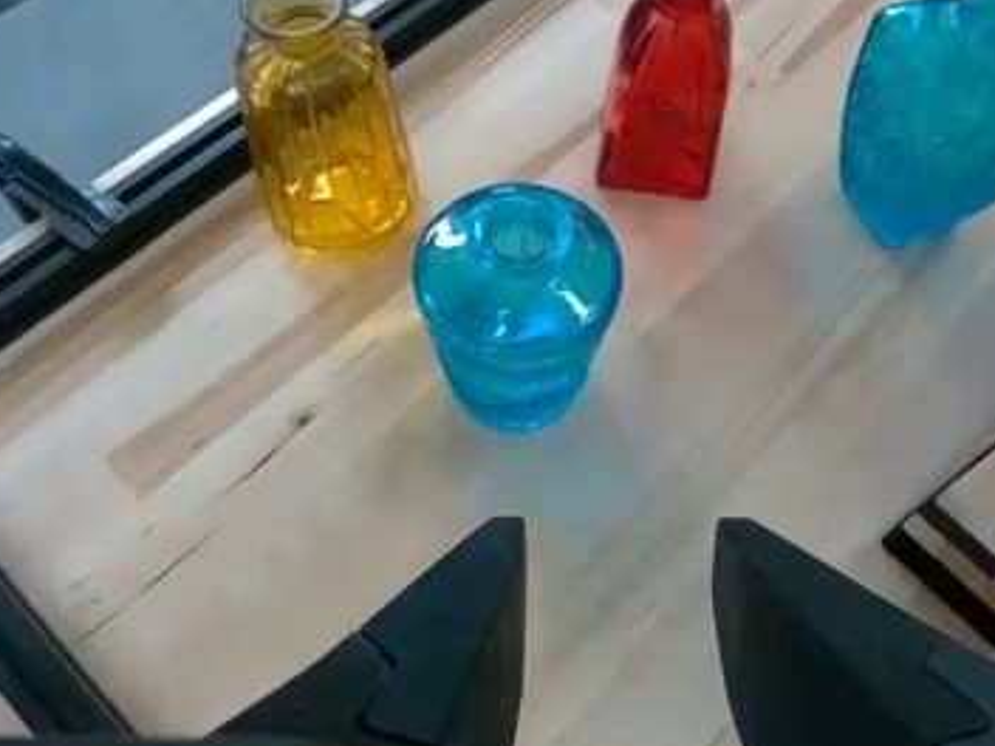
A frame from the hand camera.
In this image, the depth of the amber ribbed vase at pixel (x=326, y=114) is roughly 33.3 cm.
The slim red vase at pixel (x=671, y=57) appears at a camera distance of 35.5 cm.
The real-world width of the cyan round vase at pixel (x=518, y=303) is close to 6.3 cm.
From where the picture was taken, the larger cyan vase at pixel (x=968, y=91) is about 32.7 cm away.
